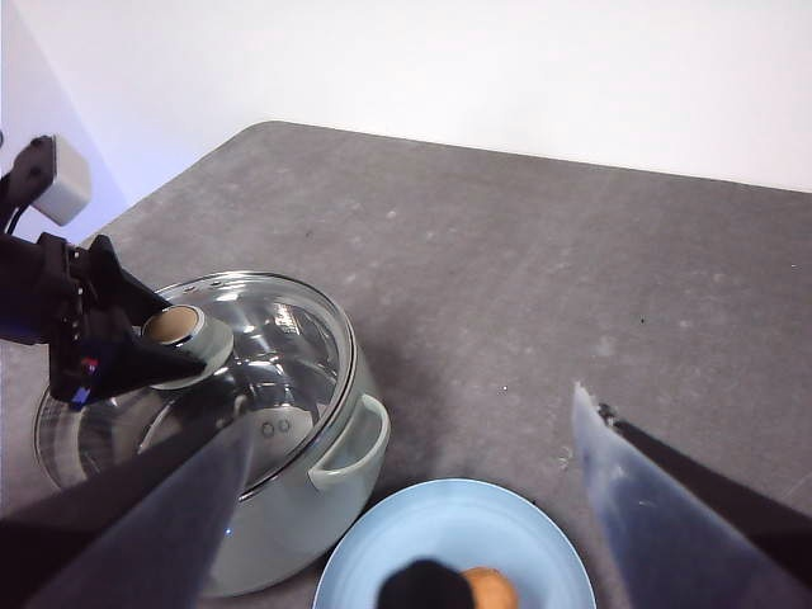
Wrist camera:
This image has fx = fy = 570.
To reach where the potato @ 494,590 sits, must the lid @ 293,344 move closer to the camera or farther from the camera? closer
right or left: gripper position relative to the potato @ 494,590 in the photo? left
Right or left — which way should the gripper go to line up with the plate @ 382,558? left
